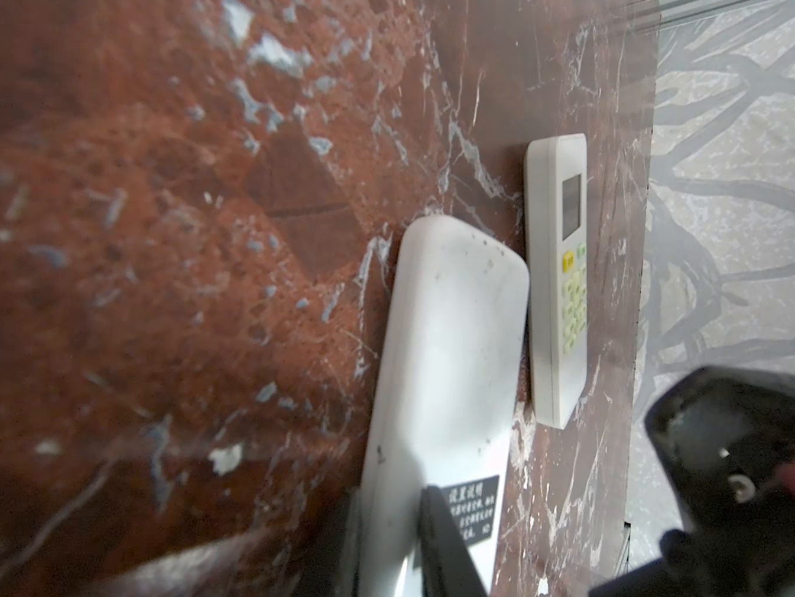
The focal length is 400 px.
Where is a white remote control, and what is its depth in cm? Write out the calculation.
Pixel: (555, 157)
Edges: (555, 137), (557, 428)
Size in pixels = √((557 - 555)² + (428 - 137)²) = 291 px
Real size ≈ 12.6 cm
Distance = focal length · real size / size in pixels = 400 · 12.6 / 291 = 17.3 cm
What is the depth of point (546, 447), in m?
0.235
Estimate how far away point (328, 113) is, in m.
0.088
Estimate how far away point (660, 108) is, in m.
0.605
